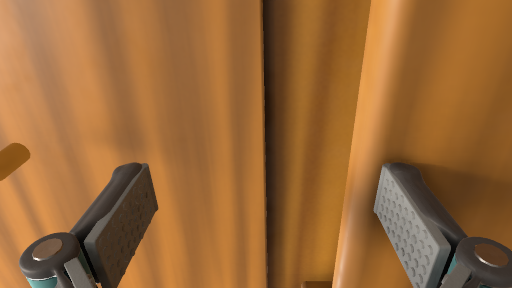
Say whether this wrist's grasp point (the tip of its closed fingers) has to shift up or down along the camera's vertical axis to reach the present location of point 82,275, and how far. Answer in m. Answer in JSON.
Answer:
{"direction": "down", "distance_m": 0.017}

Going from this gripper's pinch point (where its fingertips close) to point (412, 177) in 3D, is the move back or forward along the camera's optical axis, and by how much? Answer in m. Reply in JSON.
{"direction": "back", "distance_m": 0.020}

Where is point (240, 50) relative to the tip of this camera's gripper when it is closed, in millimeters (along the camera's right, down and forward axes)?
(-15, -84, 88)

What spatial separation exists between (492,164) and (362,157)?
5.0 centimetres

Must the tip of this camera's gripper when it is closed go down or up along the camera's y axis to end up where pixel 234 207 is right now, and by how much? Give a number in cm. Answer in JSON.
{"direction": "down", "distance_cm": 4.2}

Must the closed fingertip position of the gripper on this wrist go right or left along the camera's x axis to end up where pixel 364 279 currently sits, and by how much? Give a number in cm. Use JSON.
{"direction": "right", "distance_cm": 5.2}

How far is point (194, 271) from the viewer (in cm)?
34.1

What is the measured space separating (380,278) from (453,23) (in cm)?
12.3

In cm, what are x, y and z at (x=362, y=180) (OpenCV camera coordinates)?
(4.6, 1.6, 13.5)

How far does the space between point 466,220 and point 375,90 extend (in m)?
0.08

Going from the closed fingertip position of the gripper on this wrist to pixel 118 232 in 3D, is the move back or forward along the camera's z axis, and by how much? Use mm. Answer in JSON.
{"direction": "back", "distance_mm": 29}

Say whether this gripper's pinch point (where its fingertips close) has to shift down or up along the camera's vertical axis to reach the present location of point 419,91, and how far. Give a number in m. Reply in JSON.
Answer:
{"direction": "up", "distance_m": 0.036}

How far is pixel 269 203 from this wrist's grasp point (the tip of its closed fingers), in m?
0.18

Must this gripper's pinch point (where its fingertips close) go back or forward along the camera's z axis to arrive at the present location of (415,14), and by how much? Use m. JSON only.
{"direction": "back", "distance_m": 0.036}

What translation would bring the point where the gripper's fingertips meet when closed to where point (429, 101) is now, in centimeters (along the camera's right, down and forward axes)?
(5.9, -3.3, -2.2)

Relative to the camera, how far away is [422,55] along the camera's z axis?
0.345 ft

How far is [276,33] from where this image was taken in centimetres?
23.3

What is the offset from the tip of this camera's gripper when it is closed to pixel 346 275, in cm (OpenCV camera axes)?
(4.4, 5.1, 2.9)

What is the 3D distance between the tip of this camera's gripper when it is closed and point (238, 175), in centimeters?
14.3

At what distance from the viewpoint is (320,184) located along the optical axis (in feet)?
0.98
